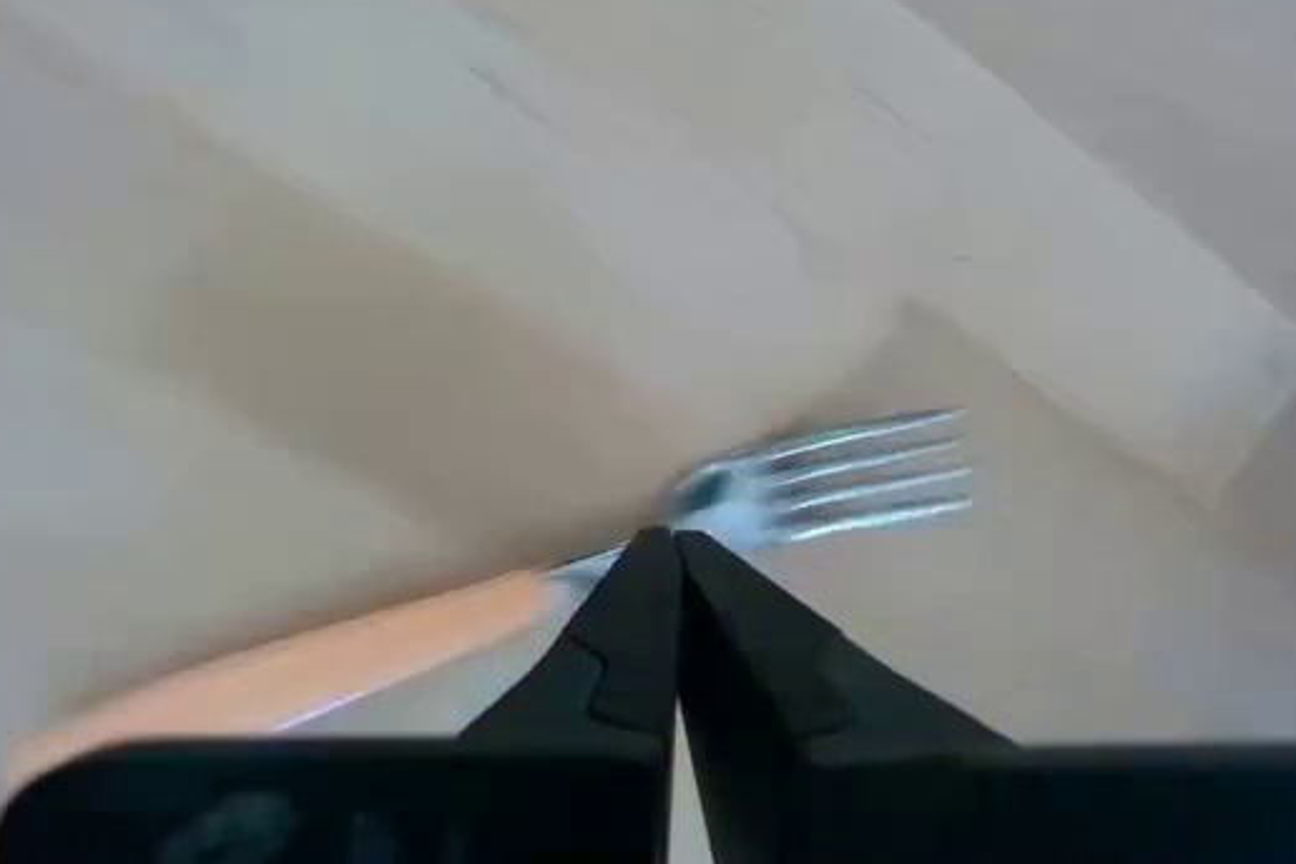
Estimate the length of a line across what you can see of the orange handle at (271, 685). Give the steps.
True span: about 11.8 cm
Opposite edges: (14, 772), (546, 594)
Apparent span = sqrt((546 - 14)^2 + (772 - 594)^2) = 561 px
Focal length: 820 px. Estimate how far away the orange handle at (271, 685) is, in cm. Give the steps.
Distance = focal length * true span / apparent span = 820 * 11.8 / 561 = 17.2 cm
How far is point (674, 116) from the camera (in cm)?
15.6
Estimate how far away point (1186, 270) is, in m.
0.18
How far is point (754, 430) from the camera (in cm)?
17.4
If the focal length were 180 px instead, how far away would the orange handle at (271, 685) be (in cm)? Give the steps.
Distance = focal length * true span / apparent span = 180 * 11.8 / 561 = 3.8 cm
